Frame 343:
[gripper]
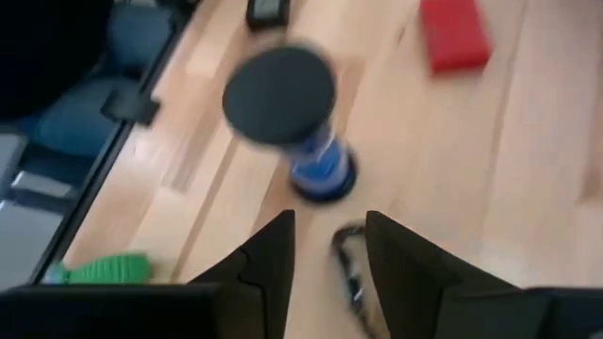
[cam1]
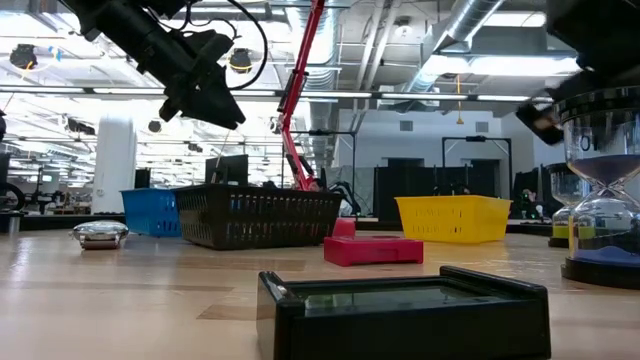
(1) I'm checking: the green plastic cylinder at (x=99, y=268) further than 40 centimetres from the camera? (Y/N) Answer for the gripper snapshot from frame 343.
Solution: N.
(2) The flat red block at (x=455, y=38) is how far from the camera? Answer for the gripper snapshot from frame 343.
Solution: I'd estimate 20.0 centimetres.
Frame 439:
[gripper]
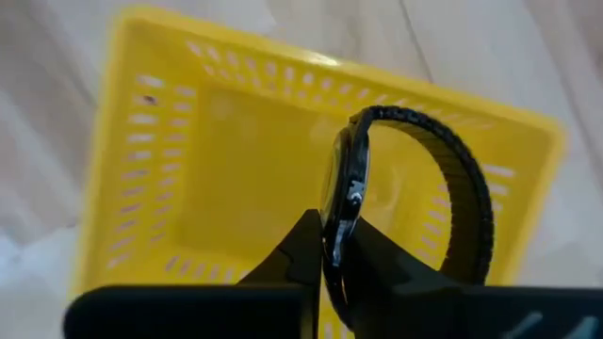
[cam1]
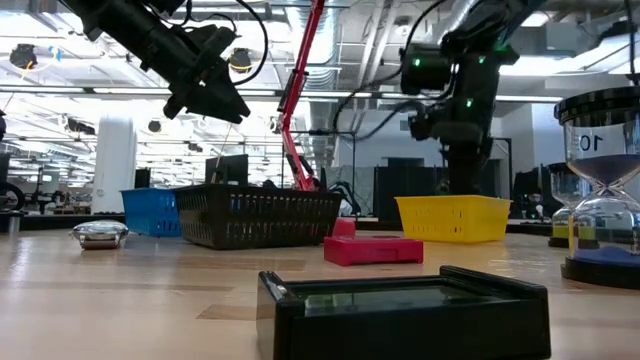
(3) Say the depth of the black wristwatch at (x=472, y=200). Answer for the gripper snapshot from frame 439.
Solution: 9.1 centimetres from the camera.
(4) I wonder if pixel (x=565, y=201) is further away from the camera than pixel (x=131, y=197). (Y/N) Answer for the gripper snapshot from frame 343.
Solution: N.
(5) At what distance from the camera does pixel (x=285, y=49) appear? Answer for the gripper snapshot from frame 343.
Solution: That's 12.4 centimetres.
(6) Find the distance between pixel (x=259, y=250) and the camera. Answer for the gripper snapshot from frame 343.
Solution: 7.3 centimetres from the camera.
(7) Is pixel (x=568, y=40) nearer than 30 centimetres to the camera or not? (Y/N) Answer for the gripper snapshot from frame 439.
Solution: Y.
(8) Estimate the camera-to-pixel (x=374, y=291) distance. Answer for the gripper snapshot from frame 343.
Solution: The depth is 17.6 centimetres.
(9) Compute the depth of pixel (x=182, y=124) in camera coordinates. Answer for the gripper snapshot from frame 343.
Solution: Around 25.3 centimetres.
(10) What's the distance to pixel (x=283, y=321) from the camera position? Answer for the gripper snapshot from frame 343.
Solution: It's roughly 8.2 centimetres from the lens.
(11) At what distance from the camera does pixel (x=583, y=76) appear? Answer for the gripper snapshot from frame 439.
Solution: 15.9 centimetres from the camera.
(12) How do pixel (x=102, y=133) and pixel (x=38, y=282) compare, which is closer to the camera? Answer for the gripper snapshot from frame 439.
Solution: Pixel (x=102, y=133), I think.
